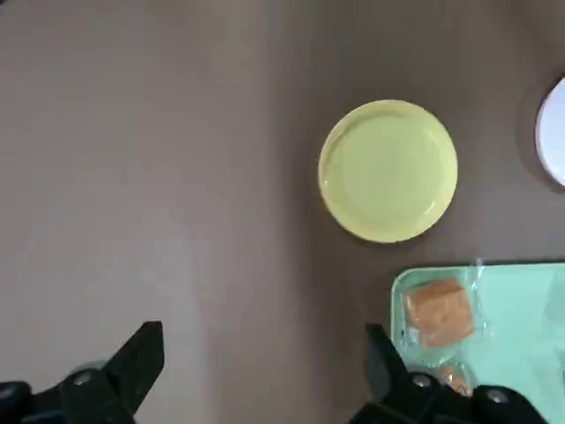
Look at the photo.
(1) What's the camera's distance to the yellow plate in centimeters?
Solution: Roughly 46.0cm.
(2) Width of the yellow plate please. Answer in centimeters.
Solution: It's about 18.5cm across.
